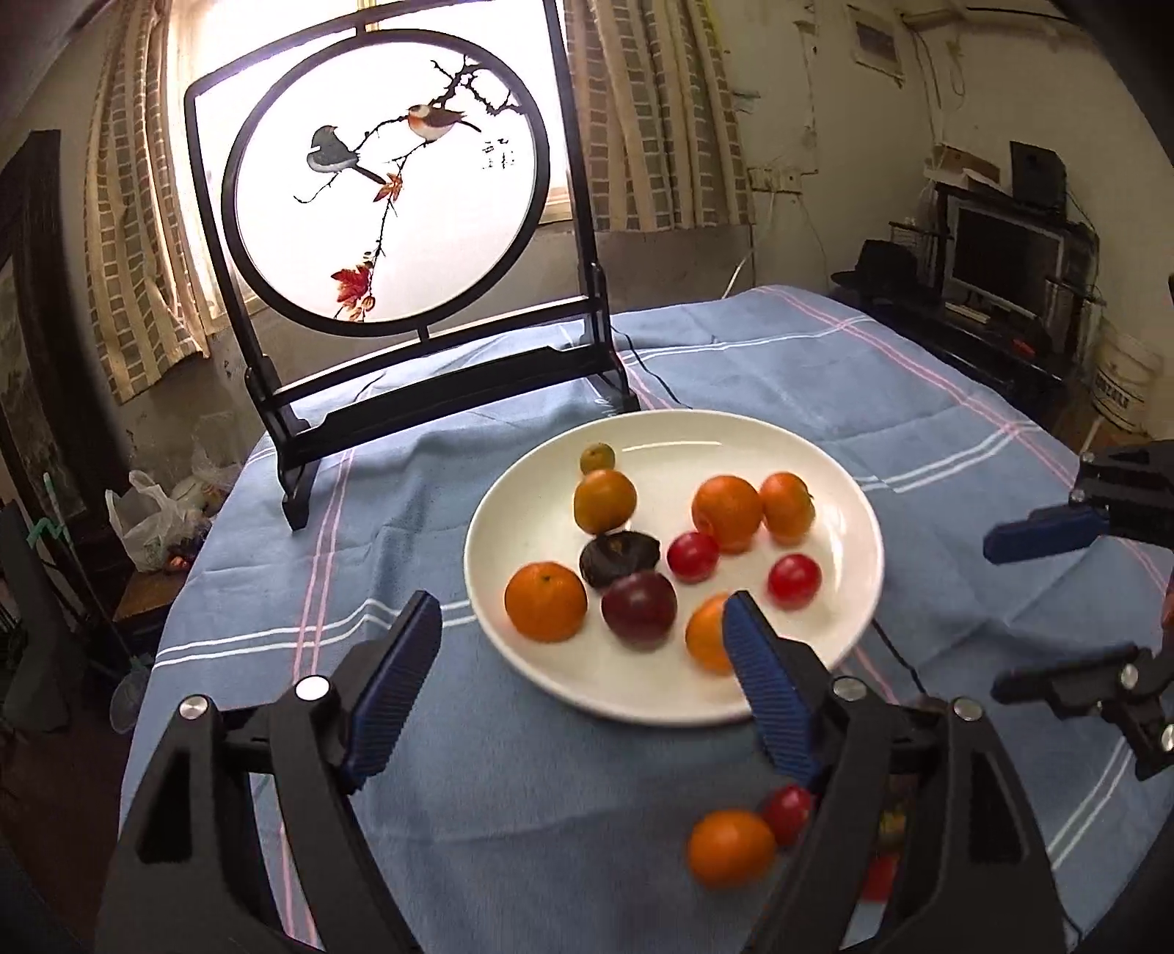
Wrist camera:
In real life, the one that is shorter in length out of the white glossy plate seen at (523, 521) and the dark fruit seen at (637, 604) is the dark fruit.
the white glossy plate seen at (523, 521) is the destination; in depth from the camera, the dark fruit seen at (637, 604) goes farther
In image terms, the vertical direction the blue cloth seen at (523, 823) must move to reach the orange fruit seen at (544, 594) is up.
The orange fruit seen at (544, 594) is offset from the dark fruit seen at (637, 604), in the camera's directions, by 4.6 centimetres to the left, 0.2 centimetres up and 1.3 centimetres forward.
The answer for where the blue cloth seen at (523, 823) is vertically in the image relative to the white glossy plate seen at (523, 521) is down.
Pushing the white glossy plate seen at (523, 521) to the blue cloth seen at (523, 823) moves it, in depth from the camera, closer
